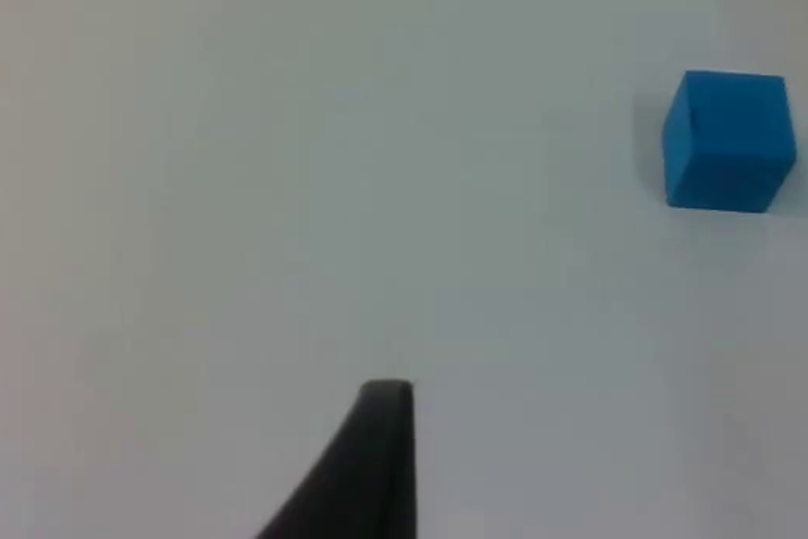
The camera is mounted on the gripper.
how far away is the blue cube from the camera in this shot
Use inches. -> About 17.7in
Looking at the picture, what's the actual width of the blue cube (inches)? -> About 2.7in
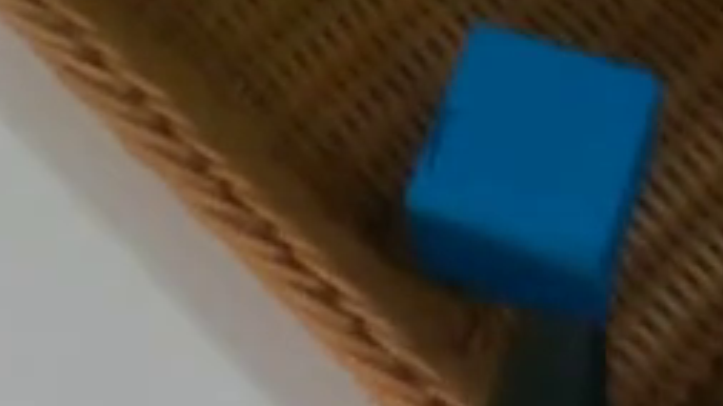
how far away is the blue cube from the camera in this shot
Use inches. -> About 16.2in
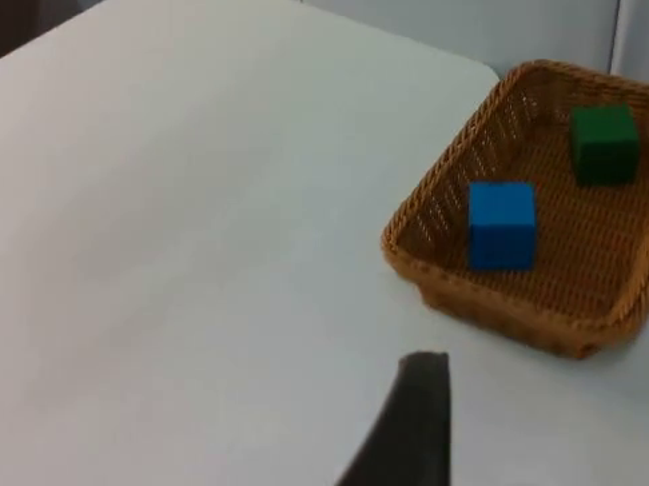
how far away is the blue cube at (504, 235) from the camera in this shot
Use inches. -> About 24.1in
